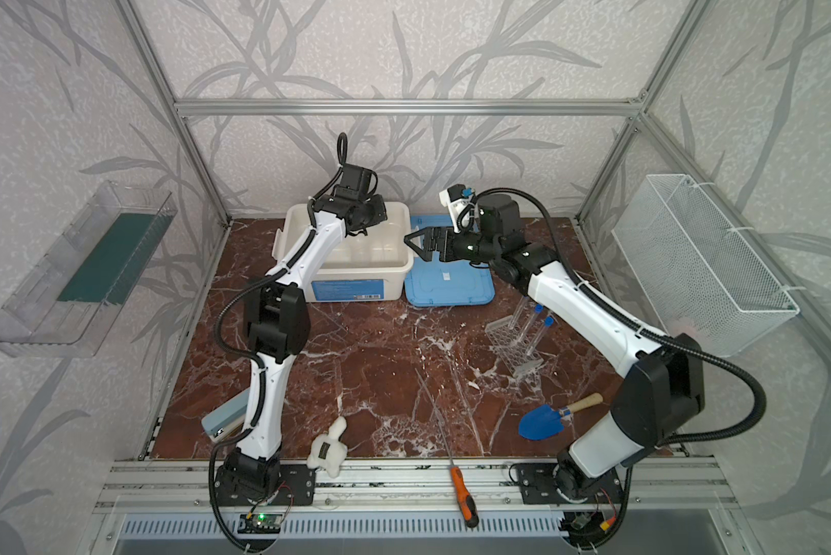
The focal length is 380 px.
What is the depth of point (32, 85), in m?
0.61
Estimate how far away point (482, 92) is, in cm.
96.7
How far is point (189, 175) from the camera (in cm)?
108.4
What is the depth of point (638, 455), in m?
0.54
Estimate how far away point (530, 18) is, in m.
0.84
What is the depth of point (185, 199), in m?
1.06
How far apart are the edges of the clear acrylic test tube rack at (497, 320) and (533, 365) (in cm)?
13.2
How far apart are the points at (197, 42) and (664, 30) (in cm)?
106.1
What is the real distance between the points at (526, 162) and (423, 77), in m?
0.42
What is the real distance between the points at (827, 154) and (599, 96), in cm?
47.5
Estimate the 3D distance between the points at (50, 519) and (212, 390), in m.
0.32
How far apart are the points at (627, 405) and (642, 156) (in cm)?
79.5
